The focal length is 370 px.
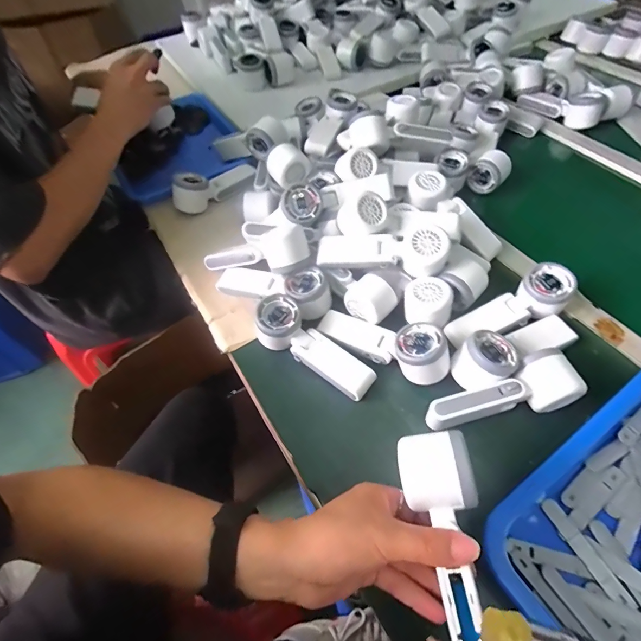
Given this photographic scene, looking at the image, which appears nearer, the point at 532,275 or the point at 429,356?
the point at 429,356

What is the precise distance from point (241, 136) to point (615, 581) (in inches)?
31.20

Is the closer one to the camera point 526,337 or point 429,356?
point 429,356

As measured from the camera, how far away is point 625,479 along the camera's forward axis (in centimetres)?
36.4

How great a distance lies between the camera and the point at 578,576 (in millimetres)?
326

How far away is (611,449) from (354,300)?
0.321 metres

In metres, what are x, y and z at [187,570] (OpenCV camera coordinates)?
(-0.095, 0.180, 0.264)

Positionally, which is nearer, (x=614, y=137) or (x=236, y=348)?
(x=236, y=348)

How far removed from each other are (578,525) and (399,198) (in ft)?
1.569

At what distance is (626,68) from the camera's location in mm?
960

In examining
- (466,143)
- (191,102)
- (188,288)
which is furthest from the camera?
(191,102)

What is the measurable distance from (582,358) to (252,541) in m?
0.429

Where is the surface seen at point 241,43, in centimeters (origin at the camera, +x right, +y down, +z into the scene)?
(-20.5, -72.1, 95.5)

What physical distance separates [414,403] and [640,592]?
24.0cm

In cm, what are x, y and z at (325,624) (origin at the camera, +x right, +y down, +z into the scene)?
(0.7, 43.9, 53.1)

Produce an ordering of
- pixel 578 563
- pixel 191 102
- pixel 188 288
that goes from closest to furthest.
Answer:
1. pixel 578 563
2. pixel 188 288
3. pixel 191 102

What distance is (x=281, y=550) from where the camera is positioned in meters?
0.257

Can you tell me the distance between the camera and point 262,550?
0.259 meters

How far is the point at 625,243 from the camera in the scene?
2.590 ft

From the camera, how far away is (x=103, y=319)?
2.495 feet

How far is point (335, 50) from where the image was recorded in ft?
2.874

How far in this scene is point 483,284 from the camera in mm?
487

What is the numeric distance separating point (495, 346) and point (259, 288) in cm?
31.8
